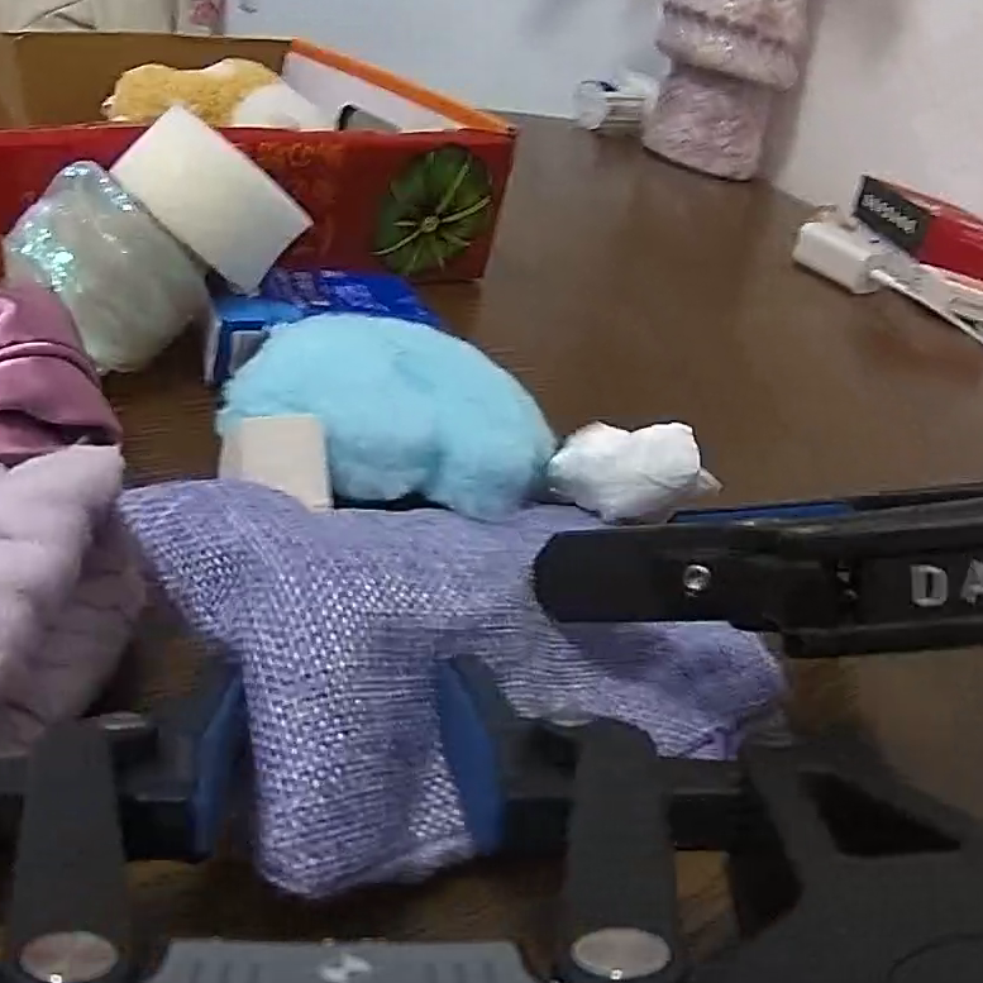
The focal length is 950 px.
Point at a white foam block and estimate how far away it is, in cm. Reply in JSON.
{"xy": [214, 191], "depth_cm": 26.9}
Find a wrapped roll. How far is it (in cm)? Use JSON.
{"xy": [101, 277], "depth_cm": 26.3}
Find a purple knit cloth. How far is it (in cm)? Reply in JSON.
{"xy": [353, 619], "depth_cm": 15.3}
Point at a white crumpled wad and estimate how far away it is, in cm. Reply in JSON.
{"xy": [630, 466], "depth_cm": 22.5}
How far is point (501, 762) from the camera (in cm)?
10.2
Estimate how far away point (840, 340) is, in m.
0.45
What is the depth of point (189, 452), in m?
0.26
